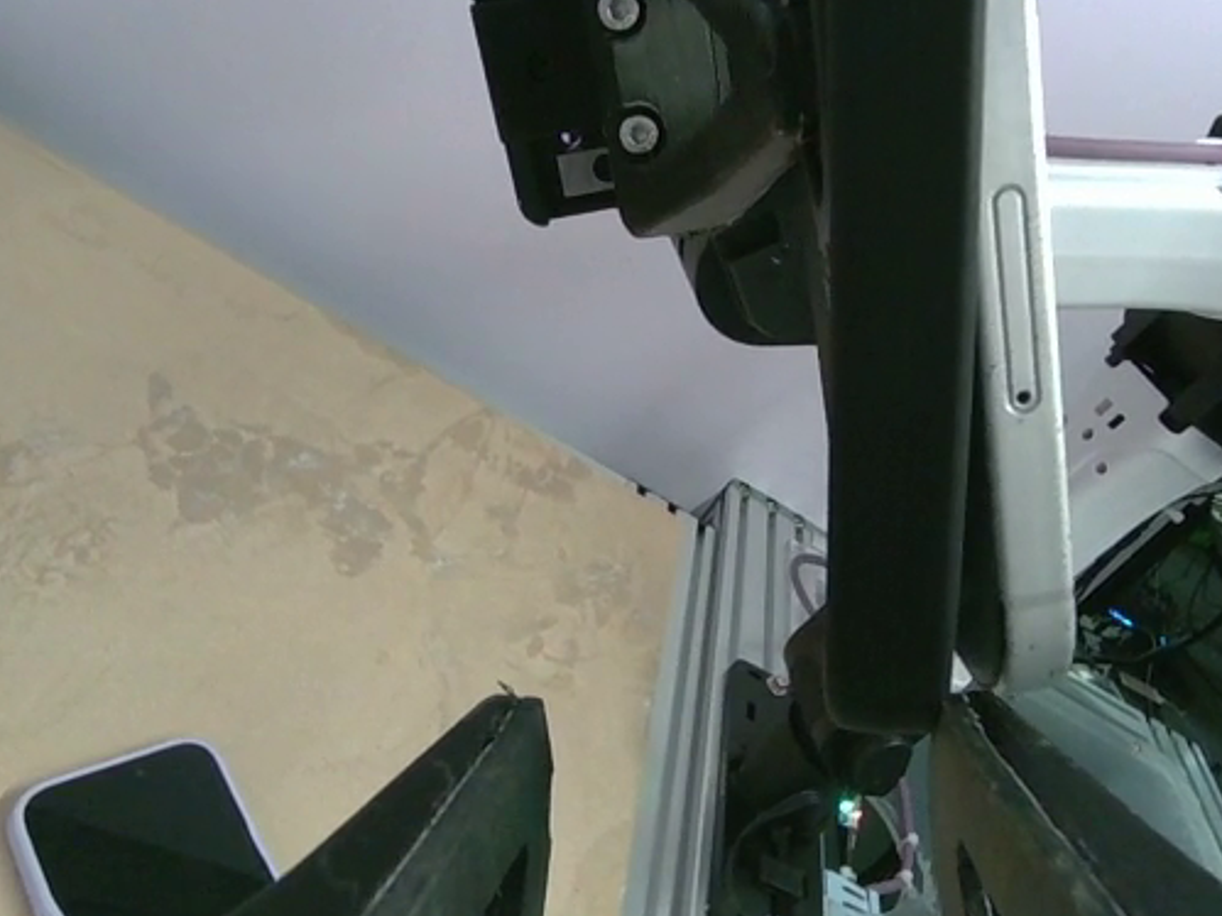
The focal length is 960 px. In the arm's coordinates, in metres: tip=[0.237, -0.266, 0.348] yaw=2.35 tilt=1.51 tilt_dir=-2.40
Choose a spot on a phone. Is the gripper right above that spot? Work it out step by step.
Phone: at (135, 846)
Spot straight below the gripper: (736, 745)
Gap right in the image ~ -0.062 m
Gap up in the image ~ 0.164 m, ignoring height (the point only appears below the landing spot because of the viewpoint)
Image right, in the arm's axes = (cos(yaw), sin(yaw)) = (cos(2.35), sin(2.35)) = (-0.703, 0.711)
Image up, in the arm's axes = (-sin(yaw), cos(yaw)) = (-0.711, -0.703)
Move = gap right * image right + gap up * image up = -0.062 * (-0.703, 0.711) + 0.164 * (-0.711, -0.703) = (-0.073, -0.159) m
Target = tip + move = (0.237, -0.266) + (-0.073, -0.159) = (0.164, -0.425) m
Length of the move = sqrt((-0.073)**2 + (-0.159)**2) = 0.175 m
Lined up (within 0.02 m)? 0.175 >= 0.02, so no
